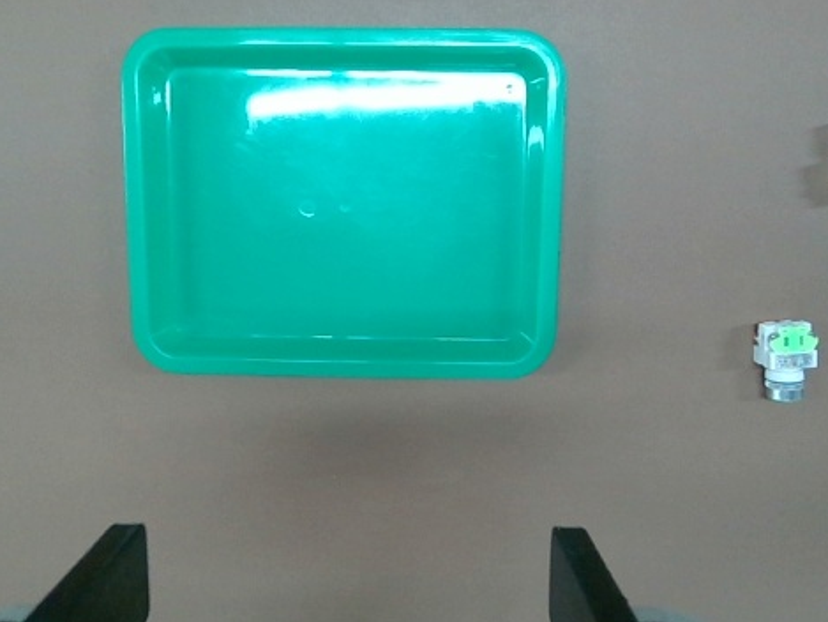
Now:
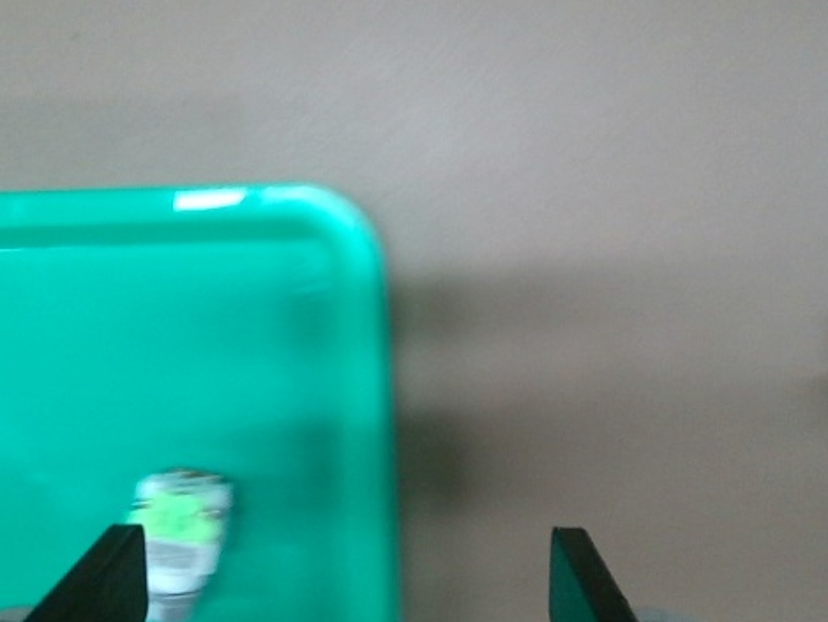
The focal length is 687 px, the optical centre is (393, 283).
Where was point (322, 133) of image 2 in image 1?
[526, 8]
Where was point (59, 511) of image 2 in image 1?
[353, 228]
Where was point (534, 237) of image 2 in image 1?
[643, 74]
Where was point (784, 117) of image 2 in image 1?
[791, 10]
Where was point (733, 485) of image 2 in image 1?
[749, 228]
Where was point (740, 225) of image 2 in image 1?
[762, 72]
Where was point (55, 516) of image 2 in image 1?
[350, 231]
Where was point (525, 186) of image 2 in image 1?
[640, 44]
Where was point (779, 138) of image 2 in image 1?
[787, 22]
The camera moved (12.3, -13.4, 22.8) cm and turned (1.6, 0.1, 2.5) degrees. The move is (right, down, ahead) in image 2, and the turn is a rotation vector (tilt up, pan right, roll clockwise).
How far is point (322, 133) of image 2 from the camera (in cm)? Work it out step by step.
Match in image 1: (526, 8)
Lens distortion: small
Corrected for the turn = (526, 8) rotated by (-1.6, -0.1, -2.5) degrees = (512, 25)
Parallax in x = 512 − 322 = 190 px
Pixels from centre = 512 − 393 = 119 px
Depth = (focal length × move right − pixels from centre × move ahead) / parallax = (687 × 12.3 − 119 × 22.8) / 190 = (8450.1 − 2713.2) / 190 = 5736.9 / 190 = 30.2 cm
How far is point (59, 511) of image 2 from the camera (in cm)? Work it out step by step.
Match in image 1: (353, 228)
Lens distortion: small
Corrected for the turn = (353, 228) rotated by (-1.6, -0.1, -2.5) degrees = (350, 249)
Parallax in x = 350 − 59 = 291 px
Pixels from centre = 350 − 393 = -43 px
Depth = (focal length × move right − pixels from centre × move ahead) / parallax = (687 × 12.3 − (-43) × 22.8) / 291 = (8450.1 − (-980.4)) / 291 = 9430.5 / 291 = 32.4 cm
